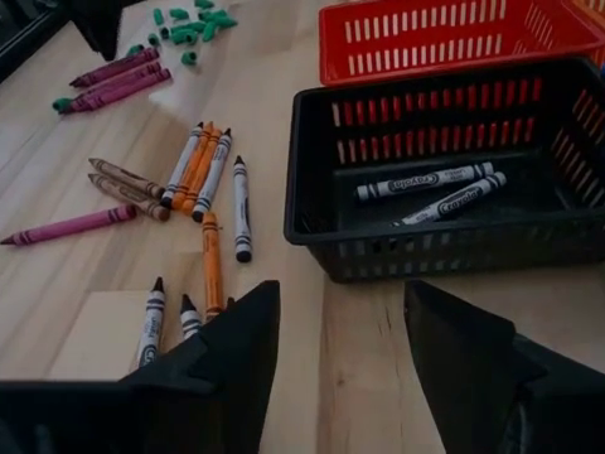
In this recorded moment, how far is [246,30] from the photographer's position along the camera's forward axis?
0.449 m

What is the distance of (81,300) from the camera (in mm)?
232

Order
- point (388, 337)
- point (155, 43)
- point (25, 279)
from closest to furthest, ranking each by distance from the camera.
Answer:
1. point (388, 337)
2. point (25, 279)
3. point (155, 43)

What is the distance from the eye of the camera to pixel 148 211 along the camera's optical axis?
26.5cm

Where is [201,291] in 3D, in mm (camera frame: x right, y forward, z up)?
(-54, 221, -35)

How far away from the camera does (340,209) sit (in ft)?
0.787

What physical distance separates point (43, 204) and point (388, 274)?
0.256m

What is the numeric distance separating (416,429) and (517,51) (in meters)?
0.280

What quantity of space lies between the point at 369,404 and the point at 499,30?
285 mm

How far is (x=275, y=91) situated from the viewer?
0.349m

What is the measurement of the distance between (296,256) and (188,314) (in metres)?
0.064

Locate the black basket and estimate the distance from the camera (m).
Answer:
(449, 252), 0.174 m

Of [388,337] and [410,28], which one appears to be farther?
[410,28]

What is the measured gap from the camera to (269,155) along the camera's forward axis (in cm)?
29.1

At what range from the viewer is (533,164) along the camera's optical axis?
0.235 metres

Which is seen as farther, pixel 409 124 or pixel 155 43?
pixel 155 43

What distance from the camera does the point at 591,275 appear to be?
0.185 m

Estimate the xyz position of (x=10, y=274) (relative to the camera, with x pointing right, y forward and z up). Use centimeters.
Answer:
(-18.2, 25.7, -2.9)
